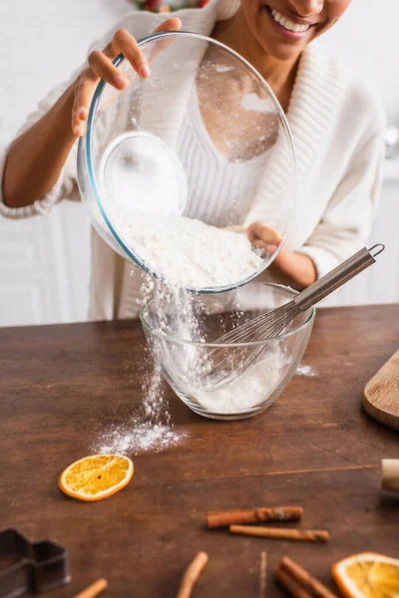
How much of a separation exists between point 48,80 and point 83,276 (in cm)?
78

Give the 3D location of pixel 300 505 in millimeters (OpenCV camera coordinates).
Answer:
(113, 232, 638)

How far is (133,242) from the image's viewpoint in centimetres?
78

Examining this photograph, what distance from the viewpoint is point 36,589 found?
1.76 feet

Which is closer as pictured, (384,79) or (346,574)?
(346,574)

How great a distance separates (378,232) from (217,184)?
4.83 feet

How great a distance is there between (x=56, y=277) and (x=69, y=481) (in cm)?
162

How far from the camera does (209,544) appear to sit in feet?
1.92

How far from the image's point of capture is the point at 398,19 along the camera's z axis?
2.32 metres

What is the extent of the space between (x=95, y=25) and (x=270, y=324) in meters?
1.79

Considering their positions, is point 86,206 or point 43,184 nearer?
point 86,206

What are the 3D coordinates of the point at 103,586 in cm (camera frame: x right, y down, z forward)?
(-9, 27, 53)

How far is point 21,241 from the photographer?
2.13 m

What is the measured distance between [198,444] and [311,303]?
0.83ft

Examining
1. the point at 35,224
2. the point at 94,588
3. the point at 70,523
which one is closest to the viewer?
the point at 94,588

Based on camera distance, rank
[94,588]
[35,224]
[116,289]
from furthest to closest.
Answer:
[35,224] > [116,289] > [94,588]

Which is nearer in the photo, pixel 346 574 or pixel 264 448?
pixel 346 574

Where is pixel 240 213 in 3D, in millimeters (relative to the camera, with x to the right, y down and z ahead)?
(69, -143, 954)

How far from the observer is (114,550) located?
0.58m

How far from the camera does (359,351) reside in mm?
997

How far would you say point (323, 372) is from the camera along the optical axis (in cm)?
93

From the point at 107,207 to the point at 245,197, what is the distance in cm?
27

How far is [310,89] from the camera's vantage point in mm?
1169
